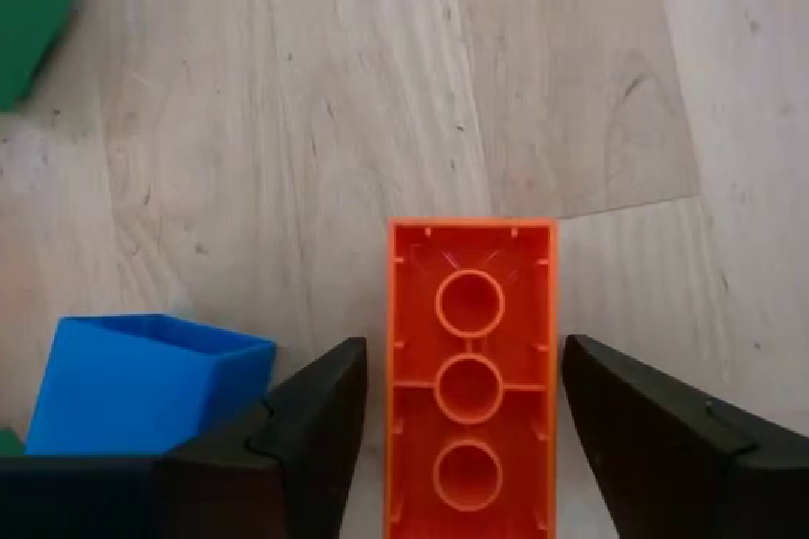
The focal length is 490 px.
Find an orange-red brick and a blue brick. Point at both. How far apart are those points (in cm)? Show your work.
Orange-red brick: pixel (471, 373), depth ≈ 9.8 cm
Blue brick: pixel (138, 397), depth ≈ 8.8 cm
Offset across the image ≈ 6.2 cm
Depth offset = 9.8 − 8.8 = 1.0 cm
Straight-line distance = √(offset across the image² + depth offset²) = √(6.2² + 1.0²) = 6.3 cm
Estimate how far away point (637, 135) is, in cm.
11.9
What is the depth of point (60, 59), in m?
0.130
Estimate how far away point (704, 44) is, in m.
0.119
